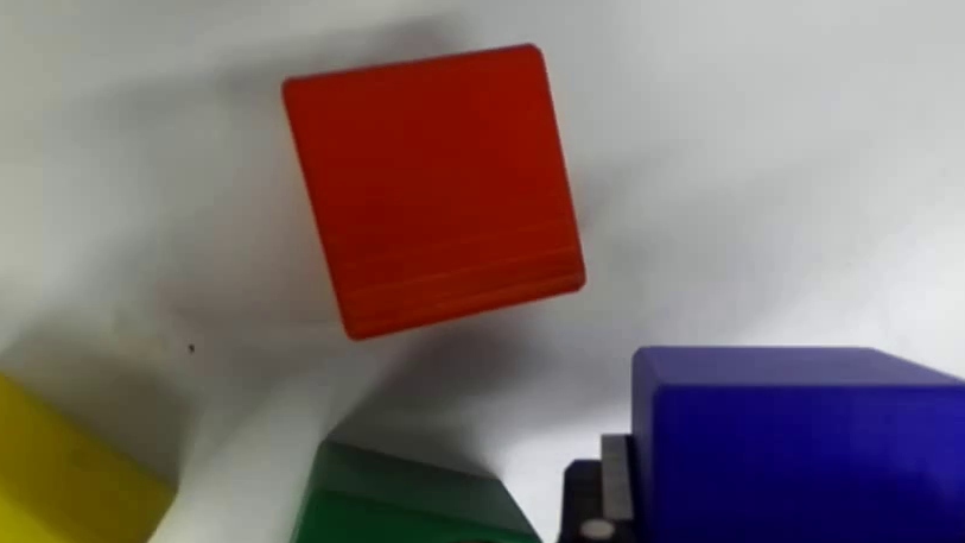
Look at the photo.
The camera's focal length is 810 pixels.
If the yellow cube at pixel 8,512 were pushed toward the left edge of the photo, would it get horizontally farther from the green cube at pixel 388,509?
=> yes
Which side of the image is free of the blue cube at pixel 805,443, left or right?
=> left
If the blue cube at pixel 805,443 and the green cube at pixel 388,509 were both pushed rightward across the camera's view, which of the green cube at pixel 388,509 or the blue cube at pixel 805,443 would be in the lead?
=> the blue cube
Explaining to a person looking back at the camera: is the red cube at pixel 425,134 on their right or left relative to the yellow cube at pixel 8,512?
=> left
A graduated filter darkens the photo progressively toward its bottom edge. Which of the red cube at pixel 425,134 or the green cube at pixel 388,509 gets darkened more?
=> the green cube
